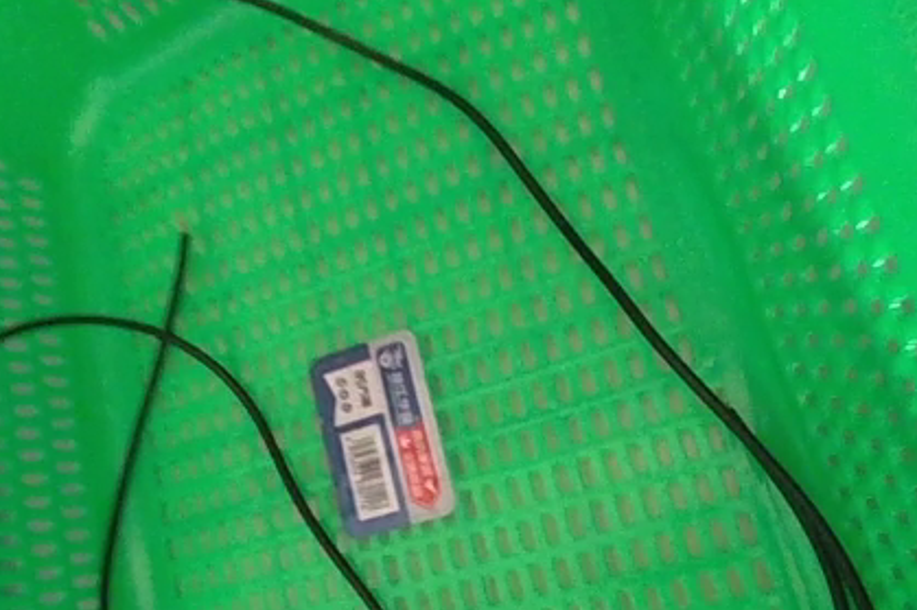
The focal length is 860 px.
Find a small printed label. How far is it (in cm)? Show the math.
Pixel: (386, 460)
Edge pixels: (360, 346), (402, 525)
Size in the image = sqrt((402 - 360)^2 + (525 - 346)^2) = 184 px
Actual size: about 5.3 cm
Distance = focal length * actual size / size in the image = 860 * 5.3 / 184 = 24.8 cm
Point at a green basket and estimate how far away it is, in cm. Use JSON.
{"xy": [732, 62], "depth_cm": 17.9}
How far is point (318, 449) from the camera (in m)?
0.257
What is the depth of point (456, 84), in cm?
25.4
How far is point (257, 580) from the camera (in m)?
0.259
